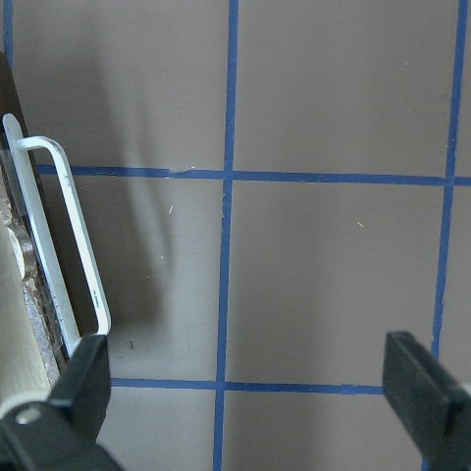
how much the gripper must go left-right, up-down and front-back for touching the handle at (21,144) (metres)? Use a full sentence. For the tool tip to get to the handle at (21,144), move it 0.158 m to the left, 0.065 m up and 0.194 m forward.
